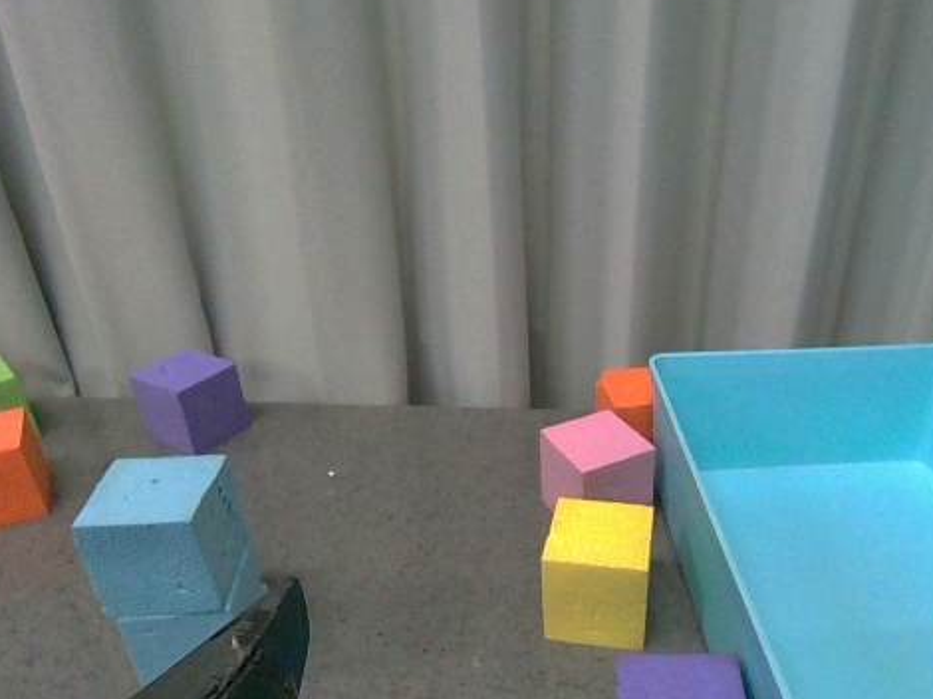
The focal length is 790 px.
- Judging by the image, how wide do you think the blue block at (159, 531) is? Give it in centimeters. A rough figure will do. Answer in JSON.
- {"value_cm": 8}
- need width of the yellow block at (596, 560)
Give it in centimeters. A rough figure will do. Answer in JSON.
- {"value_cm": 6}
- What's the real length of the yellow block at (596, 560), longest dimension? Give it in centimeters. A rough figure will do. Answer in JSON.
- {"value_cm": 8}
- How much distance separates the camera from the blue block at (159, 531)? Give it in centimeters. A rough figure will do. Answer in JSON.
- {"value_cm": 37}
